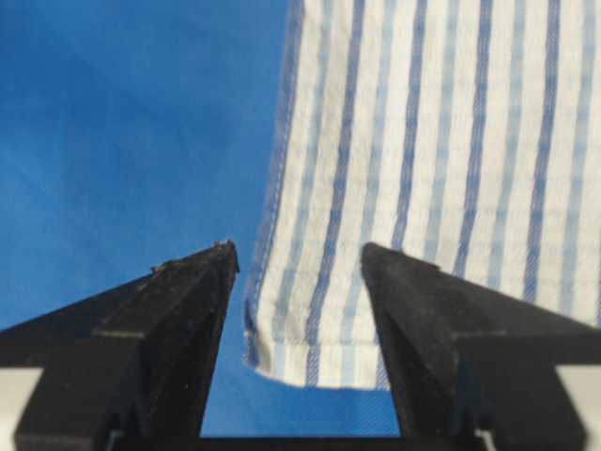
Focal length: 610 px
Check whether the distance from the camera to point (x=57, y=241) exceeds 7 in. True or false?
Answer: true
Not the pixel distance, the real one: how far is point (x=381, y=48) from point (x=109, y=220), in inches?
Answer: 5.4 in
For this image, determine the depth of point (x=381, y=48). [inches]
Answer: 10.1 in
what's the real distance point (x=57, y=241) to point (x=377, y=77)
[inches]
Answer: 6.0 in
What distance is there between point (x=143, y=46) and point (x=311, y=127), in inches?
Answer: 3.3 in
